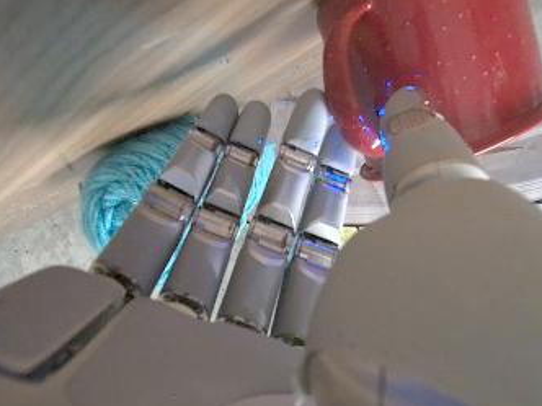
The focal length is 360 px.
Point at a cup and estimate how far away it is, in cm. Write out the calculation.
Pixel: (449, 31)
Edges: (325, 77), (531, 15)
Size in pixels = √((531 − 325)² + (77 − 15)²) = 215 px
True size ≈ 8.2 cm
Depth = focal length × true size / size in pixels = 360 × 8.2 / 215 = 13.7 cm
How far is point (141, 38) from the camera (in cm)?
10.3
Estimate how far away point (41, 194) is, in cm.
30.3
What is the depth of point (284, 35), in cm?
19.3
